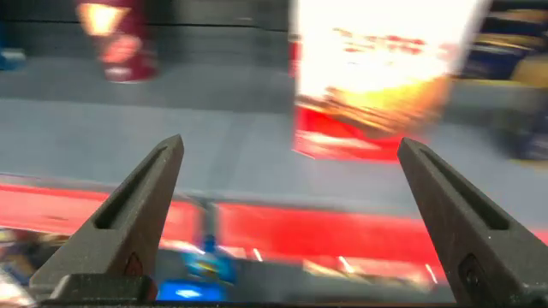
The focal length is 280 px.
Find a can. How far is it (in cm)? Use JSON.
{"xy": [111, 17], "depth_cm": 35.1}
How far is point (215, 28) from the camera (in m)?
0.443
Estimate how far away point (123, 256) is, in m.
0.069
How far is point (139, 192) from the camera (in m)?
0.087
